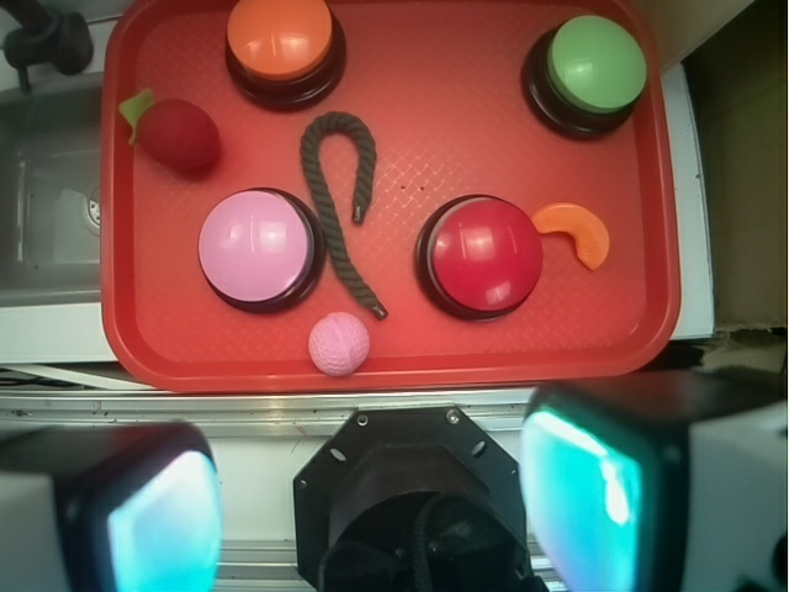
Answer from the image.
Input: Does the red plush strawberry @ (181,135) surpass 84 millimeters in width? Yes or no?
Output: No.
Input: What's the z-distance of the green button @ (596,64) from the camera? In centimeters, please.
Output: 25.8
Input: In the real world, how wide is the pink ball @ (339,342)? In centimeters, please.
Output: 4.0
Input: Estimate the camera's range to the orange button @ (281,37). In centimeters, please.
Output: 25.4
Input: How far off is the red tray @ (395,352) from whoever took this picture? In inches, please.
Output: 11.2
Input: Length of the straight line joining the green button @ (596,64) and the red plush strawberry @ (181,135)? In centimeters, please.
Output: 27.7
